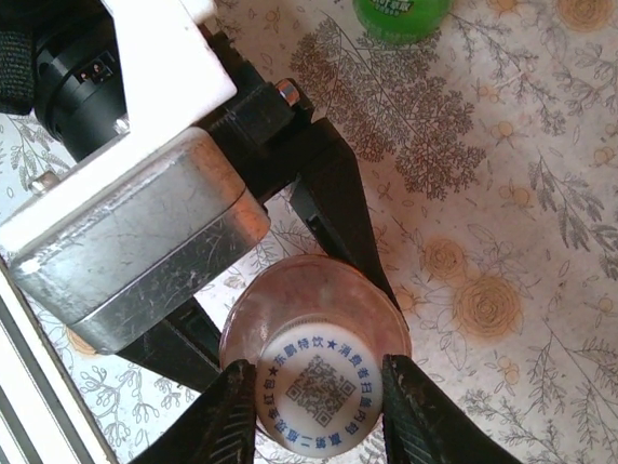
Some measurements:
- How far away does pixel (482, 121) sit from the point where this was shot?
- 11.3 in
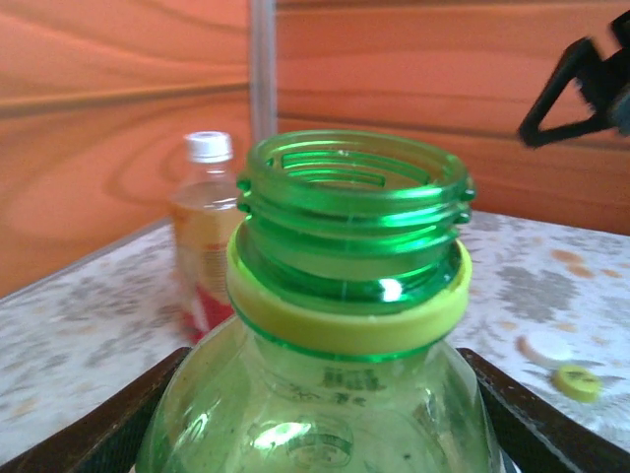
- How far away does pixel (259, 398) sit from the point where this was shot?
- 2.7 in
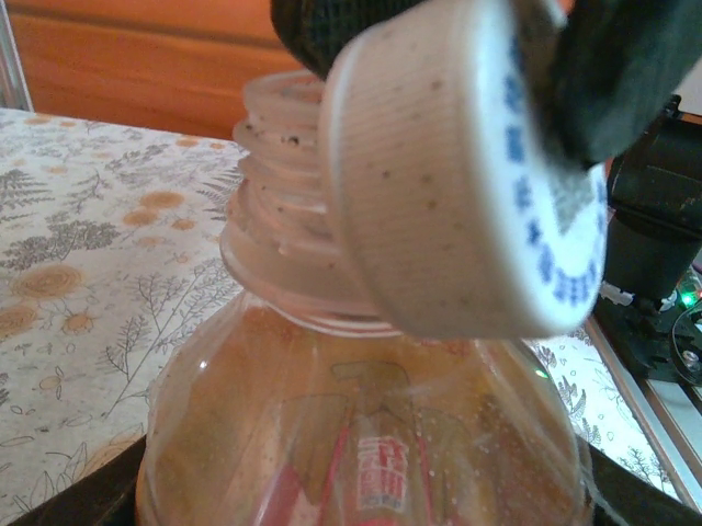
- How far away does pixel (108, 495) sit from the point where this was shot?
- 2.1 in
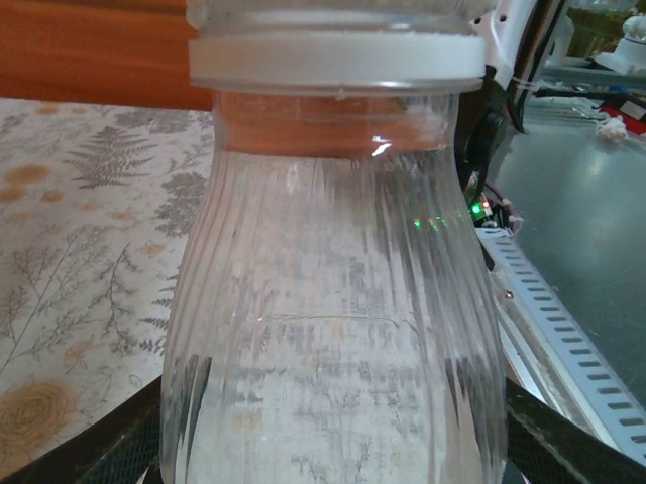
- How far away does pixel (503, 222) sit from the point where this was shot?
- 17.1 in
